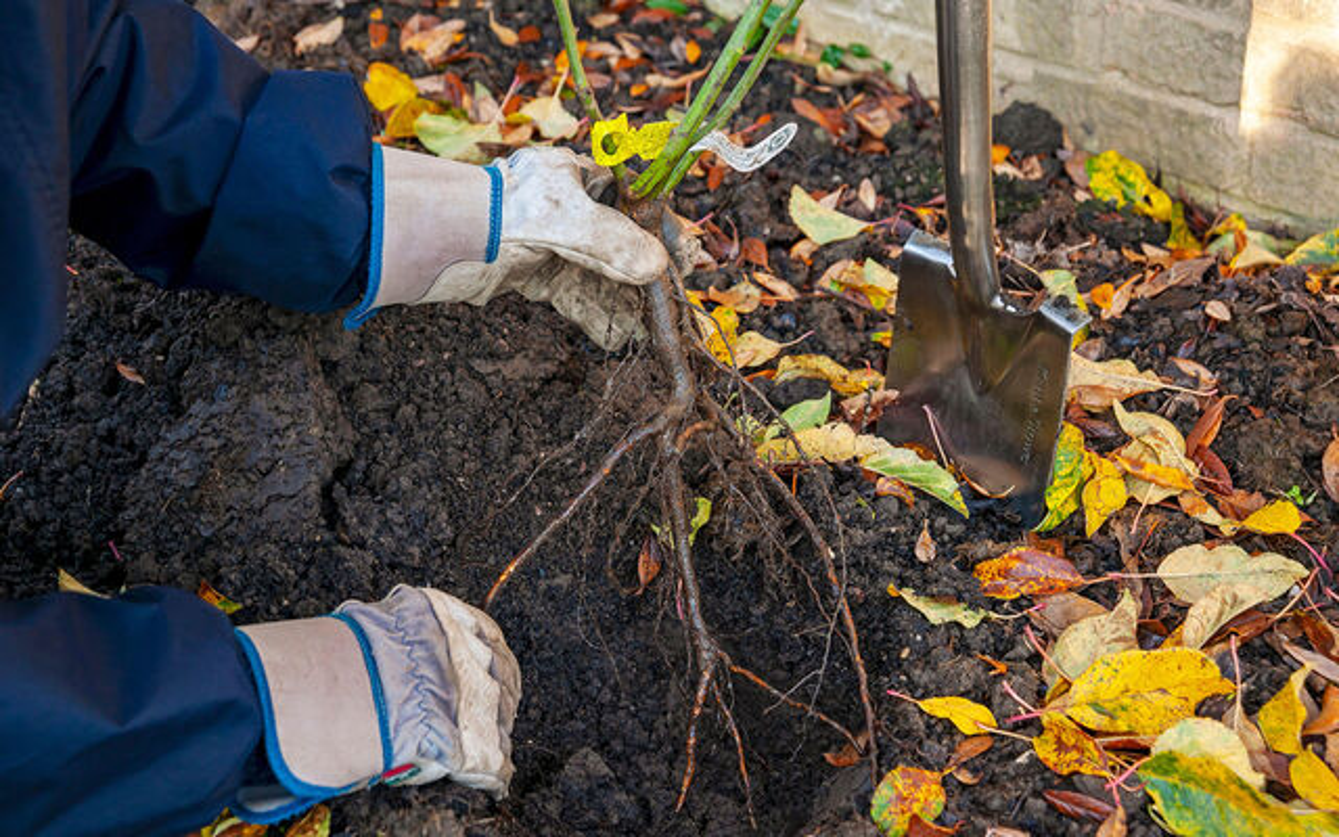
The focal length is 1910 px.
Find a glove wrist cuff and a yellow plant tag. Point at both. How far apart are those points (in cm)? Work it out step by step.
Glove wrist cuff: at (314, 714), depth ≈ 105.6 cm
Yellow plant tag: at (628, 141), depth ≈ 111.0 cm
Difference across the image ≈ 36.7 cm
Depth difference = 111.0 - 105.6 = 5.4 cm
Straight-line distance = sqrt(difference across the image^2 + depth difference^2) = sqrt(36.7^2 + 5.4^2) = 37.1 cm
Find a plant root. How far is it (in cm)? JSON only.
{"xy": [672, 494], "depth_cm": 116.8}
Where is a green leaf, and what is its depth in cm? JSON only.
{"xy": [1065, 478], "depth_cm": 122.5}
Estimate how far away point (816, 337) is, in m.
1.382
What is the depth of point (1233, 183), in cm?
145.3
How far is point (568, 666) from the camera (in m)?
1.195
